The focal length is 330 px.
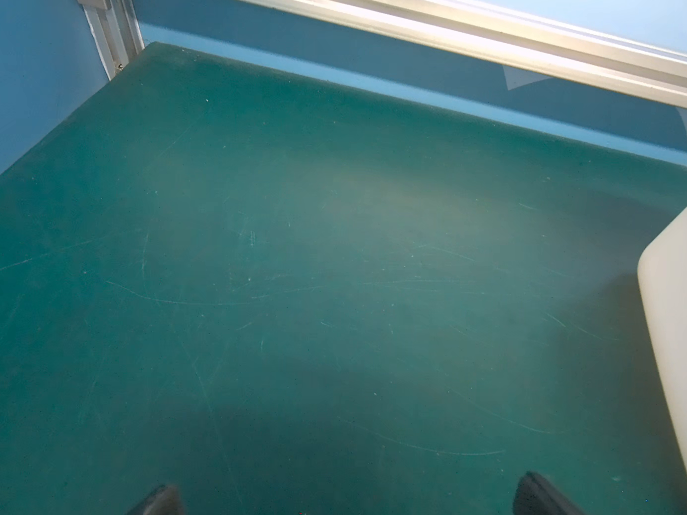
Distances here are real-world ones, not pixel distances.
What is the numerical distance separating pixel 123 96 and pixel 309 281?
23.0 cm

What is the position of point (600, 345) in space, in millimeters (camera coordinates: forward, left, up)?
(204, -161, -52)

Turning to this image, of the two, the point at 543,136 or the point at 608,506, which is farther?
the point at 543,136

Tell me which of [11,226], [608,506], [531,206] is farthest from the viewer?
[531,206]

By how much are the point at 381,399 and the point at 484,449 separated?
2.16 inches

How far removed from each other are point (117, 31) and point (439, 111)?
0.32m

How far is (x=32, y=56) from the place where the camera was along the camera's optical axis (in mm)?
277

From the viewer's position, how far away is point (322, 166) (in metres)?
0.27

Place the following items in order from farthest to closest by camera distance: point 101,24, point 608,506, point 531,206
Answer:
1. point 101,24
2. point 531,206
3. point 608,506

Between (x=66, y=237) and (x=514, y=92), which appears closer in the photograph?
(x=66, y=237)

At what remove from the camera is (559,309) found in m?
0.22

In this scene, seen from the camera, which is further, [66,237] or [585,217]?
[585,217]

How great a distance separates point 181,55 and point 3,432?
1.058 ft

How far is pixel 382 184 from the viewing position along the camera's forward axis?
0.874 feet

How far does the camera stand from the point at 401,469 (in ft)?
0.48

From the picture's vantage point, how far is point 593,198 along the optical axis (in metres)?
0.30

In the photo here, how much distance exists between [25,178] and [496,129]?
386mm

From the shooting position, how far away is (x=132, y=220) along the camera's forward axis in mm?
209

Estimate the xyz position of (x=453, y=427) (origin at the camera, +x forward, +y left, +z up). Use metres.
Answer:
(0.161, -0.055, -0.080)

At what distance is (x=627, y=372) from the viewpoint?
0.20 m

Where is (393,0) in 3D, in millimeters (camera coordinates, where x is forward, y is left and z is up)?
(290, -42, 199)

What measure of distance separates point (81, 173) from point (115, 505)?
0.20 meters

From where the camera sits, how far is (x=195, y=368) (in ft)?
0.53
